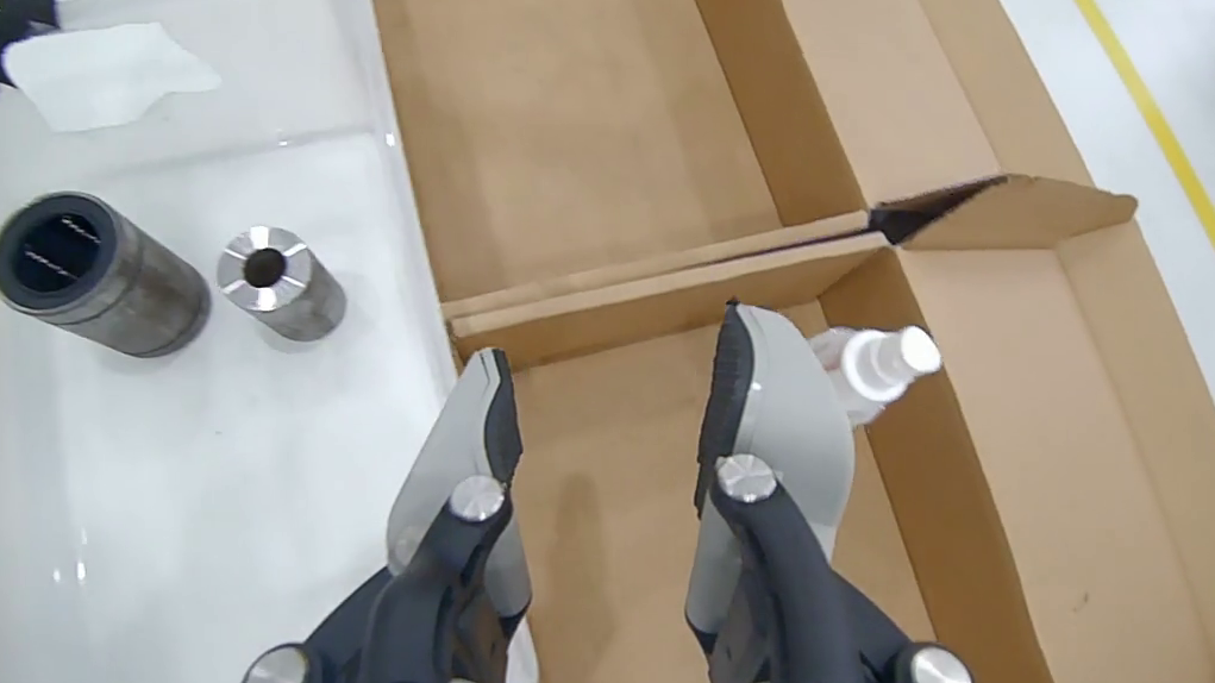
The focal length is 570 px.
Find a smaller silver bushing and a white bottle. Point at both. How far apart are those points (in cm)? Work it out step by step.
Smaller silver bushing: pixel (280, 283), depth ≈ 23.7 cm
White bottle: pixel (880, 362), depth ≈ 19.1 cm
Offset across the image ≈ 23.6 cm
Depth offset = 23.7 - 19.1 = 4.6 cm
Distance = sqrt(offset across the image^2 + depth offset^2) = sqrt(23.6^2 + 4.6^2) = 24.0 cm
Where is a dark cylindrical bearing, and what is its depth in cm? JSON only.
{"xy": [99, 279], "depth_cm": 20.5}
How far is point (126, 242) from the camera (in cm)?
21.4
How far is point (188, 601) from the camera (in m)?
0.246
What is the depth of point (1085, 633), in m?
0.260
